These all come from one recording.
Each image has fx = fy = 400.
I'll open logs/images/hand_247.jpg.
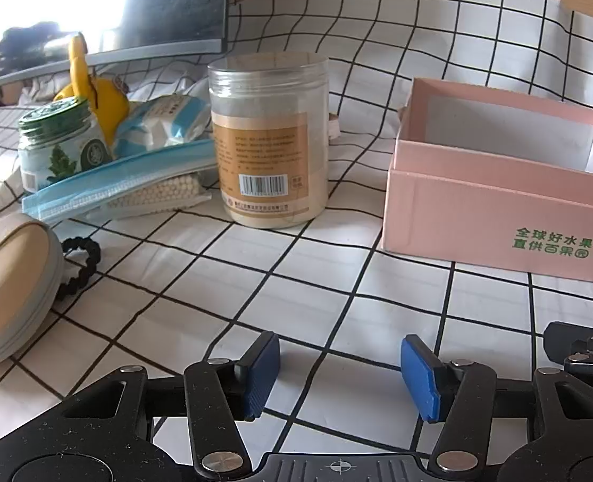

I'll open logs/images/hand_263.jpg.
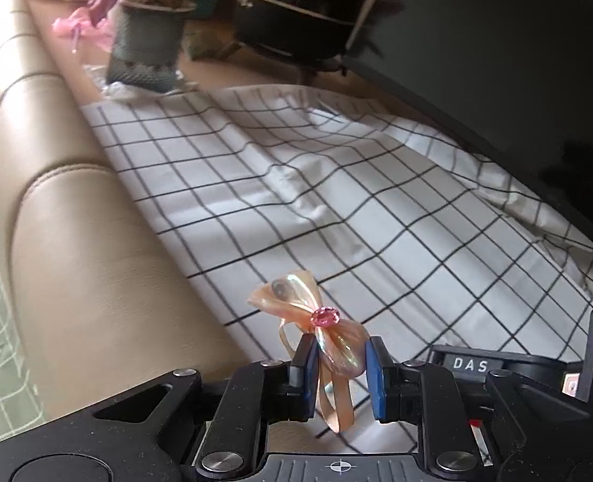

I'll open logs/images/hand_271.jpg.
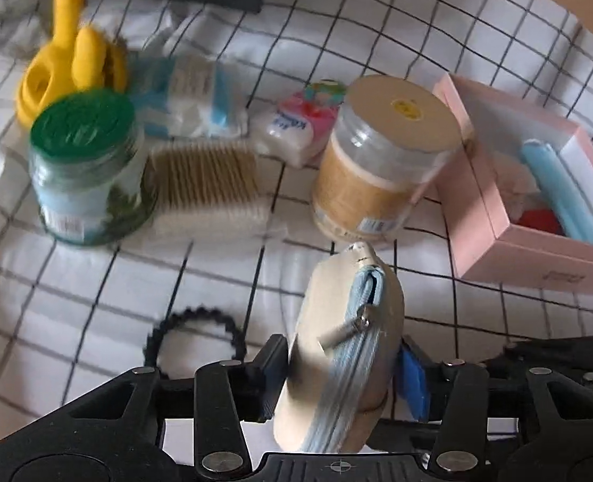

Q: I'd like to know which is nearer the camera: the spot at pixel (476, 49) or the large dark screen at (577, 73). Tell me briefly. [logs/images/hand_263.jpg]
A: The large dark screen at (577, 73) is closer to the camera.
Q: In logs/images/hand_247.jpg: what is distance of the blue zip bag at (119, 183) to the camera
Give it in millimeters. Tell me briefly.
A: 262 mm.
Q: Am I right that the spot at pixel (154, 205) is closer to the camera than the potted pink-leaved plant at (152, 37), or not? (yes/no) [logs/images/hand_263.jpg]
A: Yes
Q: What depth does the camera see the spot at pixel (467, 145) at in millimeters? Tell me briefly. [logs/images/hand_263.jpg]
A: Depth: 497 mm.
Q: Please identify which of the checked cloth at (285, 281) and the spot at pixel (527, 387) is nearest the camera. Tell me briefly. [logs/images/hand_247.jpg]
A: The spot at pixel (527, 387), it seems.
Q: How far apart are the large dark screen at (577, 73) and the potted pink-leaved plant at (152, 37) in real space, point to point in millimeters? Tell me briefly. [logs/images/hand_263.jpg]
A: Best guess: 515 mm.
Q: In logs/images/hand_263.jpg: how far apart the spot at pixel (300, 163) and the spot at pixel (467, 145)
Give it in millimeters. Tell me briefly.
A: It's about 250 mm.
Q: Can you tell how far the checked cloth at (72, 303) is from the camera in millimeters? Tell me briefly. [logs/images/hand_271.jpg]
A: Its depth is about 217 mm.
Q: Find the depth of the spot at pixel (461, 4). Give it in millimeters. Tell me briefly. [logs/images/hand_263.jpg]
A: That's 425 mm.
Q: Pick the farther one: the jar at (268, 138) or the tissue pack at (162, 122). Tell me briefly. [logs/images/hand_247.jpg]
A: The tissue pack, by depth.
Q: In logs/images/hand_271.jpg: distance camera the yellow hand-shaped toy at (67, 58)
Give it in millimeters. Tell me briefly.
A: It's about 228 mm away.
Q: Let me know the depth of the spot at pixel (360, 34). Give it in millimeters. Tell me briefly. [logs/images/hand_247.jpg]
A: Depth: 406 mm.
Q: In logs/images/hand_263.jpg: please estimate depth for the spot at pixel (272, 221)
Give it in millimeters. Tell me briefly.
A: The depth is 344 mm.
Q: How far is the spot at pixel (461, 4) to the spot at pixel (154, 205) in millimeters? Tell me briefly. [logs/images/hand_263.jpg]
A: Approximately 447 mm.
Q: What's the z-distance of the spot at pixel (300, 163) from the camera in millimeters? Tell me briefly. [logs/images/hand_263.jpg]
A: 405 mm or so.
